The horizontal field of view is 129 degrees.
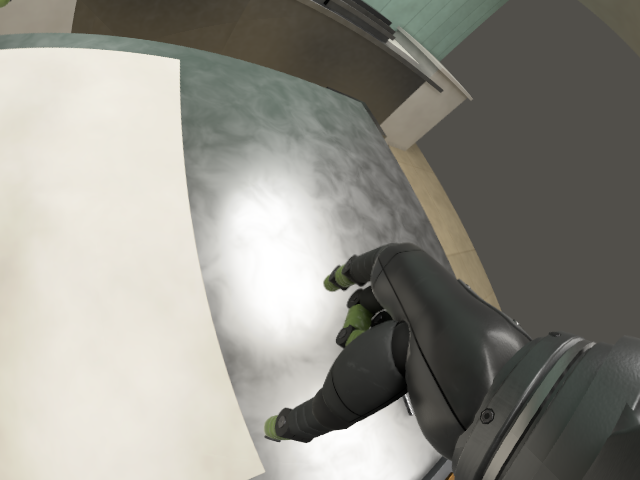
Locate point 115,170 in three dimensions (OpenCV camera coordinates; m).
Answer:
(-0.228, -0.078, 0.254)

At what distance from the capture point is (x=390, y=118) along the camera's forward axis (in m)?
2.723

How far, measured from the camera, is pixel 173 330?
225 millimetres

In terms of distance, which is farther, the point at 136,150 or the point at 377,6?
the point at 377,6

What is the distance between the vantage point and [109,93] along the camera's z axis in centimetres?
28.6

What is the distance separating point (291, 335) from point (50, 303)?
25.9 centimetres

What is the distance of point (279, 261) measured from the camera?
0.361 meters

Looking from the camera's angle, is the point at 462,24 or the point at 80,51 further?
the point at 462,24

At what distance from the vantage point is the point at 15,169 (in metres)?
0.171

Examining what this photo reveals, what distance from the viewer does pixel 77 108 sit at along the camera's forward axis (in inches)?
9.69

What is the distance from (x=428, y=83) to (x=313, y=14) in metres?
1.434

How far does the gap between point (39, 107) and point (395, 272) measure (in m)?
0.442

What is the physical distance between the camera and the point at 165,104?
339 mm

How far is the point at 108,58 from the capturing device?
30.7 cm

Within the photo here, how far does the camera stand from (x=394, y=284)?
112 millimetres

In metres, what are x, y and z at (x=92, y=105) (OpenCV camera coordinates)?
(-0.302, -0.178, 0.262)

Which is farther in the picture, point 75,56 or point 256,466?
point 75,56

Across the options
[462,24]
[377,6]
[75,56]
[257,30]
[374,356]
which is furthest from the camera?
[462,24]

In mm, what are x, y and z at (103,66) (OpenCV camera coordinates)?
(-339, -272, 295)

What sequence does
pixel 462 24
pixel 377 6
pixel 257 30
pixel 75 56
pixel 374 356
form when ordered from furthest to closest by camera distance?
pixel 462 24 > pixel 377 6 > pixel 257 30 > pixel 75 56 > pixel 374 356

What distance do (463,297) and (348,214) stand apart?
413 millimetres

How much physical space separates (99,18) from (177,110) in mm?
1537

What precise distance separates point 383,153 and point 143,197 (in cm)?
61.0
